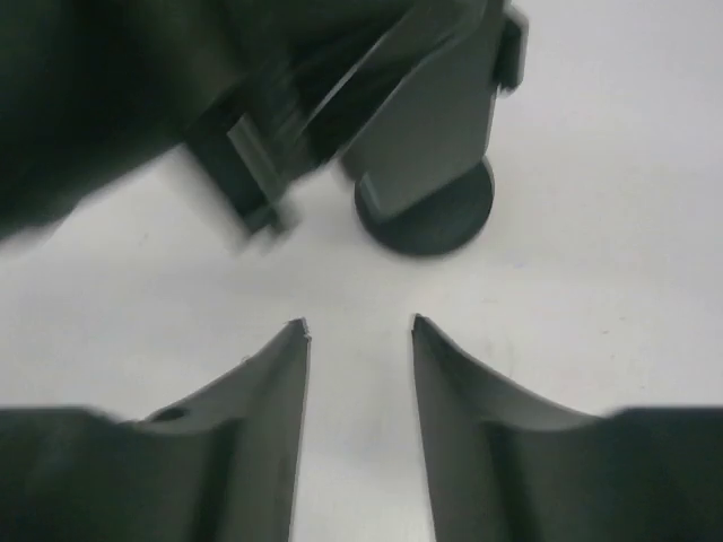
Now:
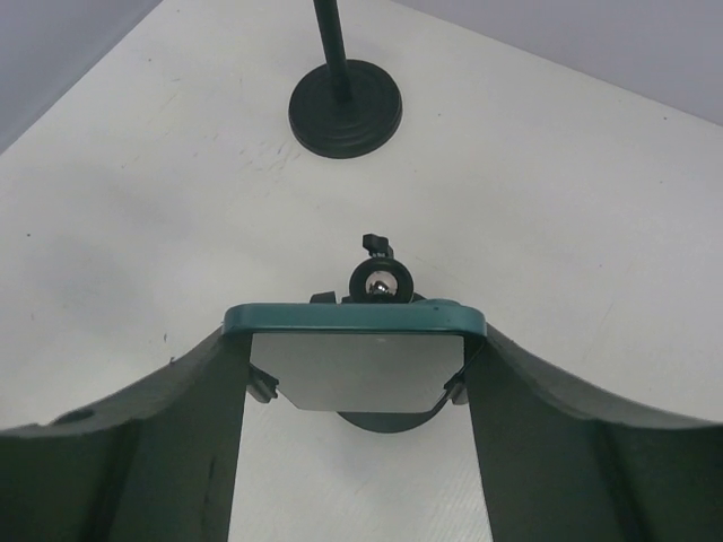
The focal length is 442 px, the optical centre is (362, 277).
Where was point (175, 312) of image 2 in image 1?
[149, 215]
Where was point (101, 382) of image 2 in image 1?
[106, 298]
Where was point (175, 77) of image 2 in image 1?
hidden
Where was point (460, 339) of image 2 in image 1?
on the gripper
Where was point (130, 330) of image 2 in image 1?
[114, 246]
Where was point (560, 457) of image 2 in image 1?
on the gripper
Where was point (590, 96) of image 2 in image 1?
out of view
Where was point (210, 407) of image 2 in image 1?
on the gripper
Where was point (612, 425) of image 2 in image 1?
on the gripper
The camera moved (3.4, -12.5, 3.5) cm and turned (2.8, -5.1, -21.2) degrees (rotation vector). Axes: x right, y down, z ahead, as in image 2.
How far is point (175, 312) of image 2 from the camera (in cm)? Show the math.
Same point in image 1: (149, 215)
Lens distortion: small
Corrected for the turn = (149, 215) rotated by (-2.8, 5.1, 21.2) degrees = (227, 176)
Disparity in y = 176 - 312 = -136 px
Pixels from centre = 176 - 277 = -101 px
Depth = (focal length · move down - pixels from centre · move ahead) / disparity = (442 · (-12.5) - (-101) · 3.5) / (-136) = (-5525 - (-353.5)) / (-136) = -5171.5 / (-136) = 38.0 cm
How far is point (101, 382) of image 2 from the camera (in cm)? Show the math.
Same point in image 1: (106, 298)
Lens distortion: small
Corrected for the turn = (106, 298) rotated by (-2.8, 5.1, 21.2) degrees = (161, 235)
Disparity in y = 235 - 382 = -147 px
Pixels from centre = 235 - 277 = -42 px
Depth = (focal length · move down - pixels from centre · move ahead) / disparity = (442 · (-12.5) - (-42) · 3.5) / (-147) = (-5525 - (-147)) / (-147) = -5378 / (-147) = 36.6 cm
